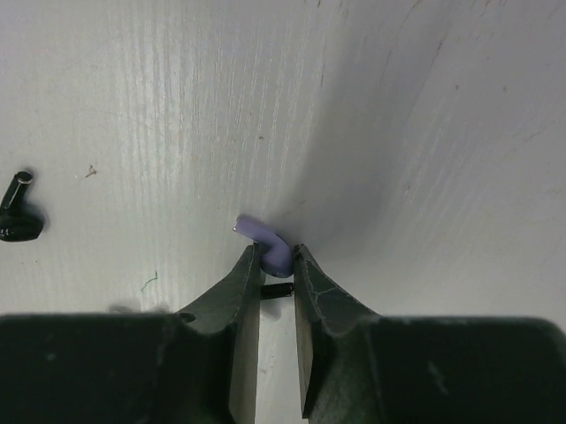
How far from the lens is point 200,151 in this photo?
0.13m

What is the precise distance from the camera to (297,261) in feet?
0.41

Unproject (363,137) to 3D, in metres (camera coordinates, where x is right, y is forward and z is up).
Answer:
(0.029, 0.125, 0.027)

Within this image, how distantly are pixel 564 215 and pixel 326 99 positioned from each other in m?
0.11

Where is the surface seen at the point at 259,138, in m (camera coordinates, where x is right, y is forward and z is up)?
(-0.009, 0.128, 0.028)

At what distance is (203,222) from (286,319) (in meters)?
0.07

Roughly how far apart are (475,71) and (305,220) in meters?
0.08

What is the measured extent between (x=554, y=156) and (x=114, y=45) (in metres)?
0.16

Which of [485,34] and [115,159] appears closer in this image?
[485,34]

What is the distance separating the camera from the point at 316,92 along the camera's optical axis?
0.387 ft

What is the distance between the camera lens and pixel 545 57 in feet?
0.36

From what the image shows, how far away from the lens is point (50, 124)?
5.10 inches

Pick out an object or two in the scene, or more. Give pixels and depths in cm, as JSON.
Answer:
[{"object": "lavender earbud", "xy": [258, 232], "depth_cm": 14.6}, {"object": "table", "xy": [416, 106], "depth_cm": 11.8}, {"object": "black earbud", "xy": [19, 221], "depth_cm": 14.6}]

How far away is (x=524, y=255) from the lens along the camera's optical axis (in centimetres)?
14.6

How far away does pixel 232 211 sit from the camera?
14.4cm

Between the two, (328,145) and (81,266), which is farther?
(81,266)

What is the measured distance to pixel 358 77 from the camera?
0.377ft

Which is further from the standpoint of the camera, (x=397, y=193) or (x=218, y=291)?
(x=397, y=193)
